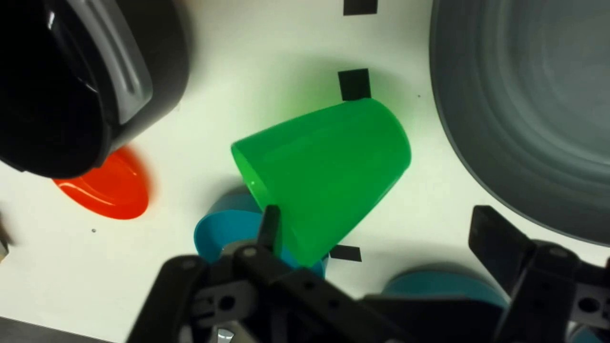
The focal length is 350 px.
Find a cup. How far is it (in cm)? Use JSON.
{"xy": [329, 167], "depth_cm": 16.3}
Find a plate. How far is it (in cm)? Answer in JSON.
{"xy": [548, 119], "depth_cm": 19.3}
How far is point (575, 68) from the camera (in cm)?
17.7
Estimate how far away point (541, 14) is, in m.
0.166
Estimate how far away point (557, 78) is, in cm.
18.1
